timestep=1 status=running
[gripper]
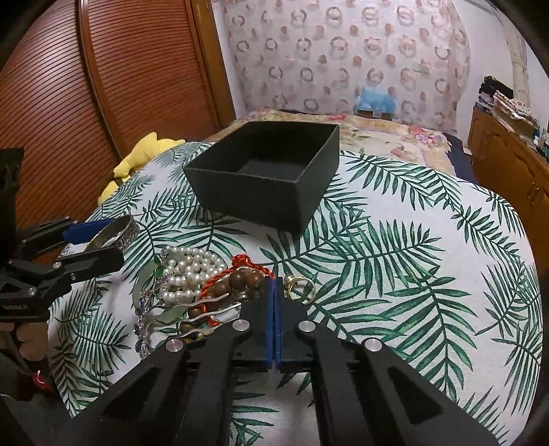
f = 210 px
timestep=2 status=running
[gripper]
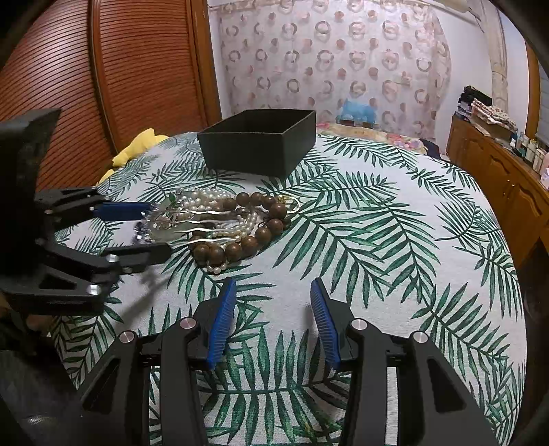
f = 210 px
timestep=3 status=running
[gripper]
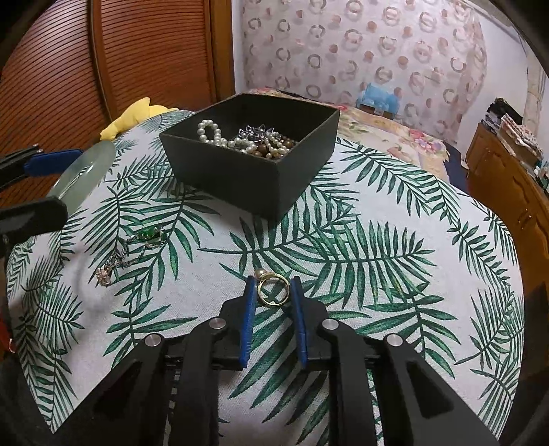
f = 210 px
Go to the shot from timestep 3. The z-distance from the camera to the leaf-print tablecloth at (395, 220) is 16.3 cm.
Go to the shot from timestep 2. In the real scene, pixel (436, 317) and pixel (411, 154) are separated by 28.3 cm, point to point.
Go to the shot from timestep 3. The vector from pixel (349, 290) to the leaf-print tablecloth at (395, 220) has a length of 8.3 cm.
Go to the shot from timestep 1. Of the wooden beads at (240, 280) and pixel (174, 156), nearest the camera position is the wooden beads at (240, 280).
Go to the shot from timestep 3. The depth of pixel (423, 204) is 17.7 cm.
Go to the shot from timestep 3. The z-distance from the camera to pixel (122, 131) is 51.5 cm.
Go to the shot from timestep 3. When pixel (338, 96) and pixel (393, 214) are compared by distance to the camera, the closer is pixel (393, 214).
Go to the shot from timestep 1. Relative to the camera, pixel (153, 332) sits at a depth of 14.1 cm.
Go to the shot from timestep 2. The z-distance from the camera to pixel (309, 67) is 154.5 cm.
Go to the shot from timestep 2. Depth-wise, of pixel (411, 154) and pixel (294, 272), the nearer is pixel (294, 272).
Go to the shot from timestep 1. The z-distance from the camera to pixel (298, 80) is 163.8 cm.
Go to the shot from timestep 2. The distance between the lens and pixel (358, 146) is 30.6 cm.
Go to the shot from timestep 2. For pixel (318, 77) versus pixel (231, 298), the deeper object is pixel (318, 77).
